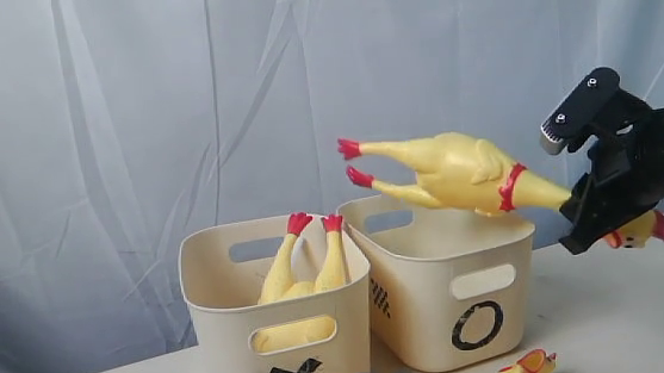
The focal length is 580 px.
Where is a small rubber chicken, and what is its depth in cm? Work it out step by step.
Pixel: (465, 173)
Edge pixels: (449, 208), (459, 134)
Apparent size = sqrt((459 - 449)**2 + (208 - 134)**2) = 75 px
Physical size ~ 7.3 cm
Depth = focal length * physical size / apparent size = 580 * 7.3 / 75 = 56.5 cm
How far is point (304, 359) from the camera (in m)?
0.546
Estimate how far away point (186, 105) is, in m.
0.769
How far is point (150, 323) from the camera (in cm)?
86.9
